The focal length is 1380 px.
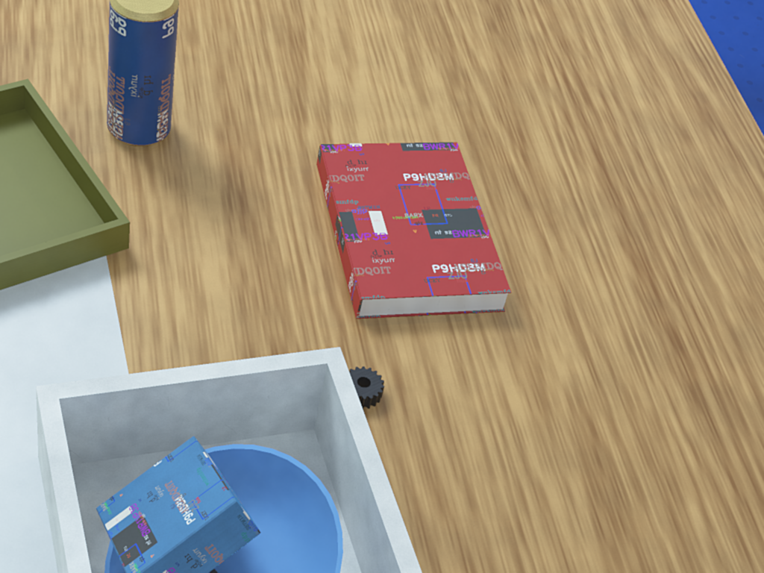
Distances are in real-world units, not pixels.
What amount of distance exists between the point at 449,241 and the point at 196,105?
26.5 centimetres

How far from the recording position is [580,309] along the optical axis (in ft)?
3.593

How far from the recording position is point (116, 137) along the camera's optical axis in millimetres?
1139

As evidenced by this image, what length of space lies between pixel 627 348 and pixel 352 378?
0.229 m

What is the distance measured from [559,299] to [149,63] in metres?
0.373

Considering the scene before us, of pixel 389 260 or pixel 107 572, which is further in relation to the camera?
pixel 389 260

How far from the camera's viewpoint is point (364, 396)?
98.2 centimetres

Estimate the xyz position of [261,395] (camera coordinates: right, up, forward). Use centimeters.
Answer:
(-8.0, -7.2, 91.8)

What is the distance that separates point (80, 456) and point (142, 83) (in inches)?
12.95

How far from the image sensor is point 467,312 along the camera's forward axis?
1071 millimetres

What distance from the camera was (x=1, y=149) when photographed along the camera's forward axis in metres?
1.109

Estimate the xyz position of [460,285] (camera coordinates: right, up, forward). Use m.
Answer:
(0.061, 0.001, 1.060)

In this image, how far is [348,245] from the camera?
3.511 ft

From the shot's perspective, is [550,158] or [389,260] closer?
[389,260]

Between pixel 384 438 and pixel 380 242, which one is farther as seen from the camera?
pixel 380 242

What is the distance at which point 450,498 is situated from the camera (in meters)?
0.948

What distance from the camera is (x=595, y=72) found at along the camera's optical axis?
1319mm
